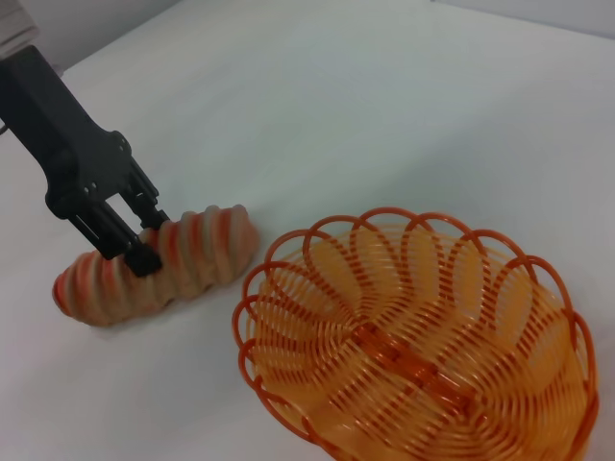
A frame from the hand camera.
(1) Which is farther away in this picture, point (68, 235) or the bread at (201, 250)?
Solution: Point (68, 235).
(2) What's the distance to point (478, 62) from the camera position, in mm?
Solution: Approx. 517 mm.
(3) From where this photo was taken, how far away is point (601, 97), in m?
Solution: Approx. 0.432 m.
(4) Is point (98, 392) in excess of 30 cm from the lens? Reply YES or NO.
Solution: YES.
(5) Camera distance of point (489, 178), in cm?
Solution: Approx. 41.1 cm.
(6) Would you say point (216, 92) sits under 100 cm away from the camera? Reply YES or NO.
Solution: YES.
